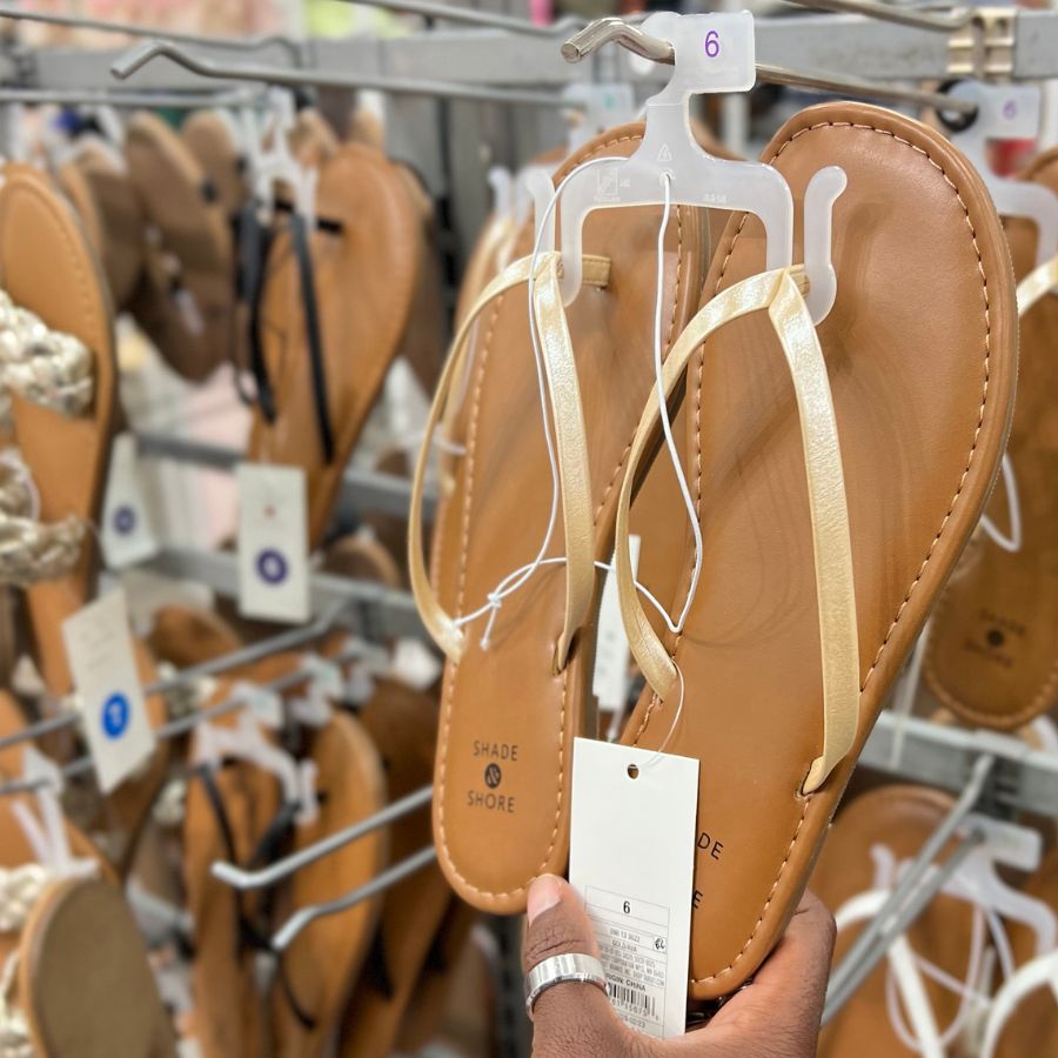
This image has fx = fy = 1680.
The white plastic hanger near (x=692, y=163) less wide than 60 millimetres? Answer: No
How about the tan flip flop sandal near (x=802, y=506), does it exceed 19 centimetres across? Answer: No
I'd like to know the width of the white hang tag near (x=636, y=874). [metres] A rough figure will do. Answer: I'd say 0.03 metres.
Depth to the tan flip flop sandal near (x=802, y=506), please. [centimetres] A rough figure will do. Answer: Depth: 46 centimetres.
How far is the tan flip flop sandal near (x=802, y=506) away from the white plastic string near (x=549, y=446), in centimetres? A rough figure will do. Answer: Straight line: 9 centimetres.
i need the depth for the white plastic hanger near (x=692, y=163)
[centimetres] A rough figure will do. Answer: 45 centimetres from the camera.
